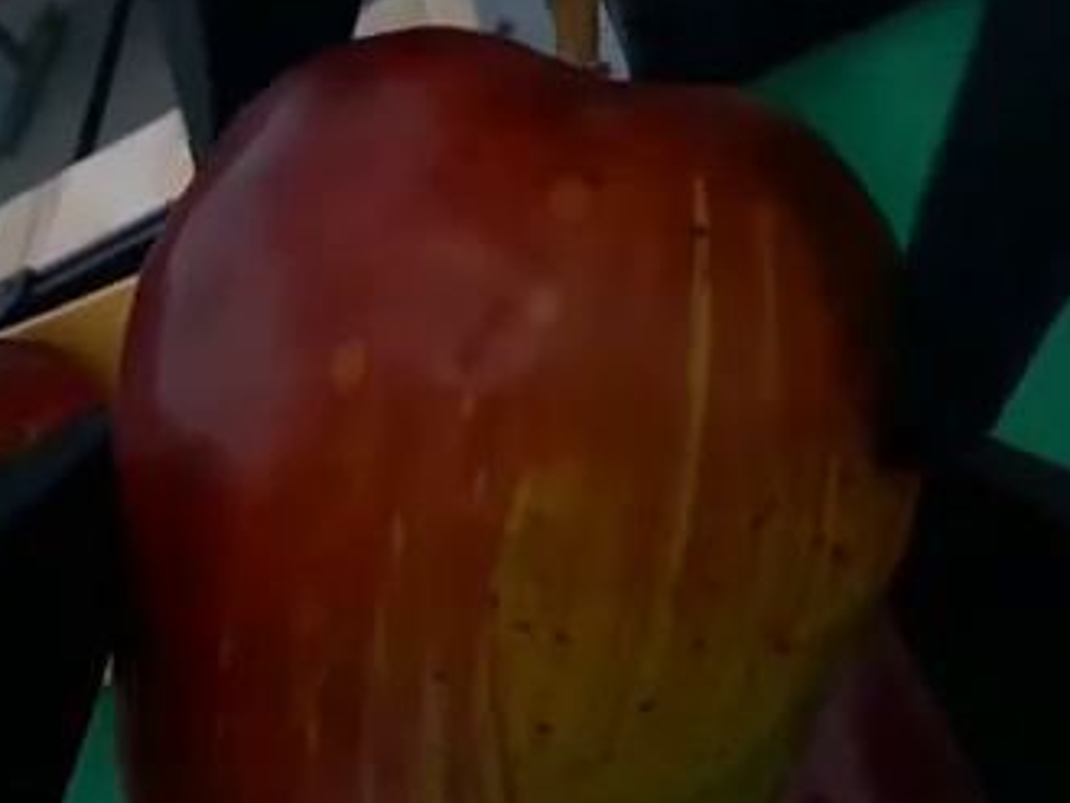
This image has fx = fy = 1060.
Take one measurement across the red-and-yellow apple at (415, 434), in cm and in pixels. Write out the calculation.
Real size ~ 5.9 cm
Edge pixels: (118, 434), (886, 434)
Size in pixels = 886 - 118 = 768 px
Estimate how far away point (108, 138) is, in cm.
249.3
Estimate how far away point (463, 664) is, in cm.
7.3
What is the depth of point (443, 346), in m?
0.07
